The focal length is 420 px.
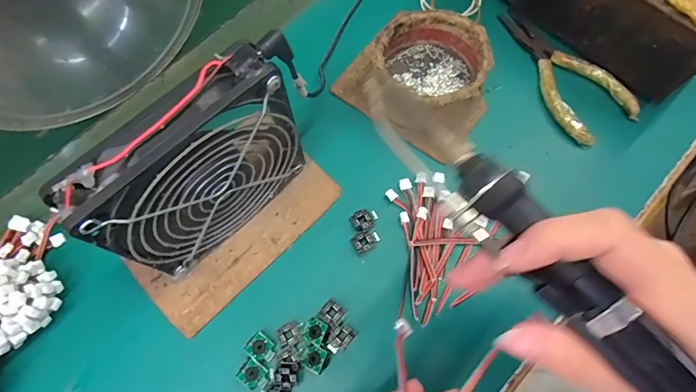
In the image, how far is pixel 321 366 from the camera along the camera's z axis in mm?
263

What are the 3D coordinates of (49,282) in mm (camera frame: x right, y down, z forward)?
(-192, 55, 272)

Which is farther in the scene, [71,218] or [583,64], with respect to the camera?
[583,64]

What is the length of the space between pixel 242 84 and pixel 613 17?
267 millimetres

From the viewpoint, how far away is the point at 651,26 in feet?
0.934

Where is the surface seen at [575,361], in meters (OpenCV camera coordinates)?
(0.086, 0.062, 0.160)

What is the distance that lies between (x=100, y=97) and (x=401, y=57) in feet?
0.773

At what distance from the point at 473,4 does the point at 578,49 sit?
0.309 feet

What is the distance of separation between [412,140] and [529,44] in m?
0.129

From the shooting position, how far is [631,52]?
0.308 meters

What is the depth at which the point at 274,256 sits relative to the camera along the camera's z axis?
293 millimetres

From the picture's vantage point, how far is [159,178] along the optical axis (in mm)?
194

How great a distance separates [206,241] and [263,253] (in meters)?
0.039

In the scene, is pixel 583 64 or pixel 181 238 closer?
pixel 181 238

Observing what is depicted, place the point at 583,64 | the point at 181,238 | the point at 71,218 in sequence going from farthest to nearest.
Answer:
the point at 583,64
the point at 181,238
the point at 71,218

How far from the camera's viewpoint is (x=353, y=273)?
11.47 inches

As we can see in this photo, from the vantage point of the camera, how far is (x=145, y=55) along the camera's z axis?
331mm

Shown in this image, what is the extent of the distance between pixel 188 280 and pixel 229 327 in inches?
1.72

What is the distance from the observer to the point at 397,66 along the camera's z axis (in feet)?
1.129

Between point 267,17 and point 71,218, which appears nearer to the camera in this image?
point 71,218

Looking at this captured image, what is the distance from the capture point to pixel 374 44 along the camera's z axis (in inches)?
12.11

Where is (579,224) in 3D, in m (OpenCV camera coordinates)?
(0.081, 0.010, 0.149)

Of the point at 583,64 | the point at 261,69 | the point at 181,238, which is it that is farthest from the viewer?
the point at 583,64
